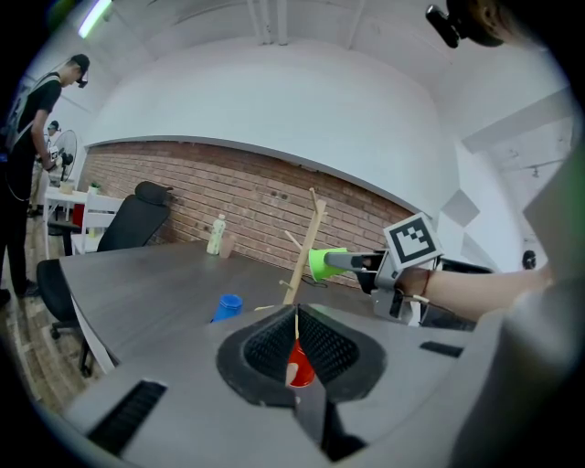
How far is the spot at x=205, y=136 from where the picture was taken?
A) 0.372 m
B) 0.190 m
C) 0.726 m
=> C)
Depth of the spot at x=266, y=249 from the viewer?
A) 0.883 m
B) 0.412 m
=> A)
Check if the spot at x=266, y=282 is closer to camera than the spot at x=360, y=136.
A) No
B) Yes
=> B)
